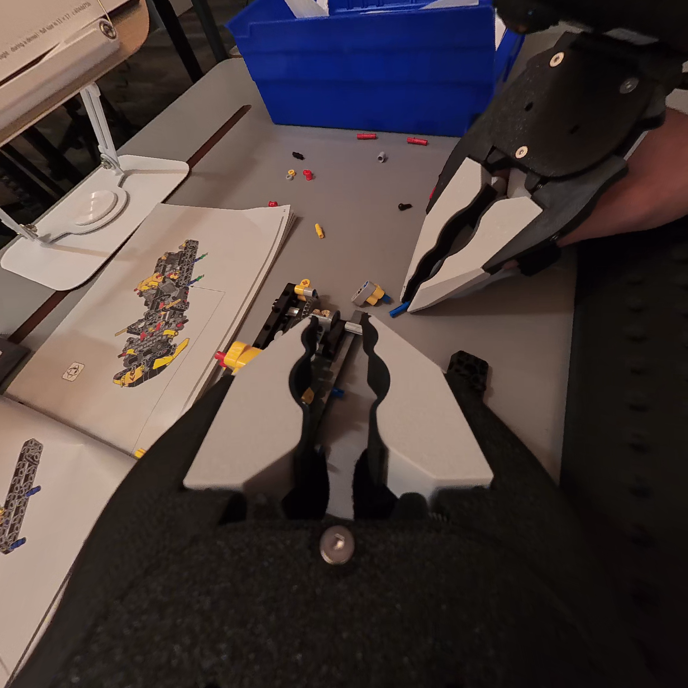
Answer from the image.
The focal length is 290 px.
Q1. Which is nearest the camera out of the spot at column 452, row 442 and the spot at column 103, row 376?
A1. The spot at column 452, row 442.

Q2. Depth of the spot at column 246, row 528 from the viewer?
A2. Approx. 52 millimetres.

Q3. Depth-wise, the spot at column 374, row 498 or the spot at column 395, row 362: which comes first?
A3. The spot at column 395, row 362.

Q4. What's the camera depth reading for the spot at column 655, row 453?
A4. Approx. 143 millimetres.

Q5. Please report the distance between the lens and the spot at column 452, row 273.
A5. Approx. 189 millimetres.

